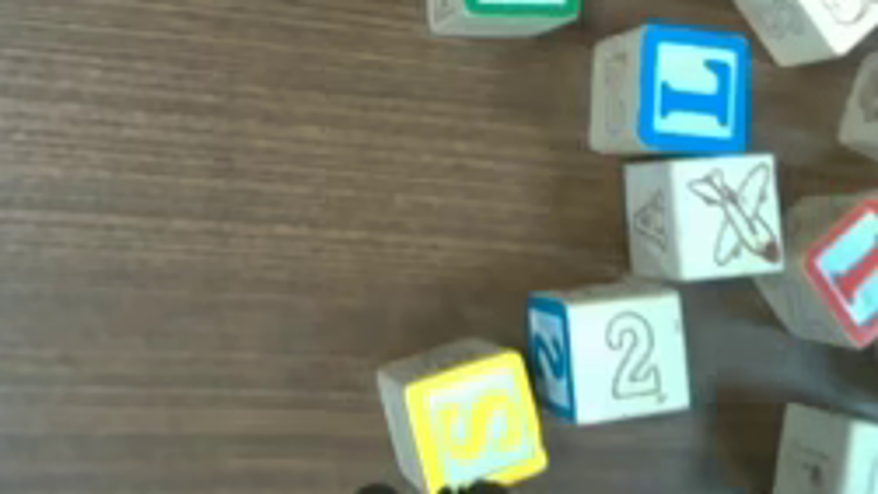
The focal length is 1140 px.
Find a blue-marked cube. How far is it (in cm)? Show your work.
Position in the image: (666, 68)
Edge pixels: (592, 89), (750, 89)
Apparent size = 750 - 592 = 158 px
Real size ≈ 4.0 cm
Depth = focal length · real size / apparent size = 1140 · 4.0 / 158 = 28.9 cm
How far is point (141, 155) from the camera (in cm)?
27.8
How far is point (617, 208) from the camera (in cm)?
31.0
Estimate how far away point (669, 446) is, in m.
0.310
